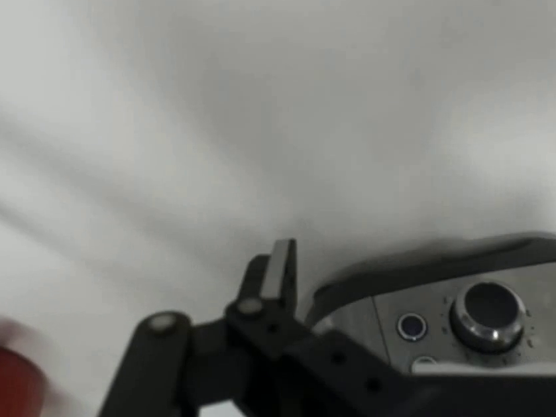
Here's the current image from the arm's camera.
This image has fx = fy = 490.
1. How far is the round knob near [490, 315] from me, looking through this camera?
140 mm
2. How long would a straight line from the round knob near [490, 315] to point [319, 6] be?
102 mm
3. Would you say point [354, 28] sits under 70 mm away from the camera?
no
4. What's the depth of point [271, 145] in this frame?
163 mm
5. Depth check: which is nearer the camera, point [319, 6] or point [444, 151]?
point [319, 6]
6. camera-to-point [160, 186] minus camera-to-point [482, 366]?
31 mm
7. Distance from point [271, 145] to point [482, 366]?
97 mm
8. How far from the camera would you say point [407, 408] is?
76 mm
